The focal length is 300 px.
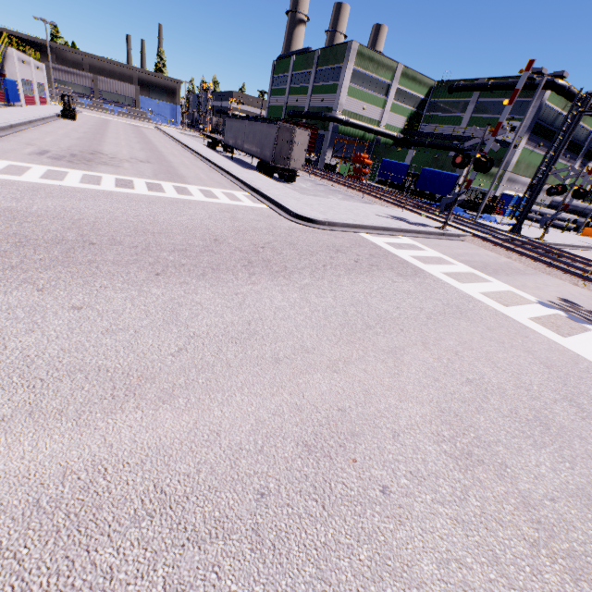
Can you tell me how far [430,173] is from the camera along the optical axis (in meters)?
27.7

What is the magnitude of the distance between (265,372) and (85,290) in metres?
3.18

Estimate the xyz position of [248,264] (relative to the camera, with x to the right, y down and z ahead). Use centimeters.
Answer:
(-112, -75, 694)

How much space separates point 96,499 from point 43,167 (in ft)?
43.1

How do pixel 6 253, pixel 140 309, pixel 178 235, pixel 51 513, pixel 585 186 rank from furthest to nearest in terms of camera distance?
pixel 585 186 > pixel 178 235 > pixel 6 253 > pixel 140 309 > pixel 51 513

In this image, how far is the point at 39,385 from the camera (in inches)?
119

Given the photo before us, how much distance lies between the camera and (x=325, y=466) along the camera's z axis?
289 centimetres

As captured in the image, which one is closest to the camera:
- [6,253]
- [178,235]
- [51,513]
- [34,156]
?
[51,513]

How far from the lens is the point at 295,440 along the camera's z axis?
3070 millimetres

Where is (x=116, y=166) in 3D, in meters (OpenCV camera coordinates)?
(-8.44, -6.05, 13.88)

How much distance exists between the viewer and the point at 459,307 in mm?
7320

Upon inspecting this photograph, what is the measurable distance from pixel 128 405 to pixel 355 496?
2387mm

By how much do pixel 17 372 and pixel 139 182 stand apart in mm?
10985

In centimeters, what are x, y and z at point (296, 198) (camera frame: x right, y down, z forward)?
(2, -500, 1518)

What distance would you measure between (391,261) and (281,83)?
57.1 metres

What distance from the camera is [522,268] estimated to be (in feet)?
42.3

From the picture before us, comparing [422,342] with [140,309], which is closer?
[140,309]

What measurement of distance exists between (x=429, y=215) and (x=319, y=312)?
1833 cm

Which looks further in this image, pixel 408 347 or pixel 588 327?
pixel 588 327

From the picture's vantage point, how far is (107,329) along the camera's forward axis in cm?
395

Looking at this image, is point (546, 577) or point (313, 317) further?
point (313, 317)

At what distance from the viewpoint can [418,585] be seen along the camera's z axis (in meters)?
2.21

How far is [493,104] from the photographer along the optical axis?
3781 centimetres
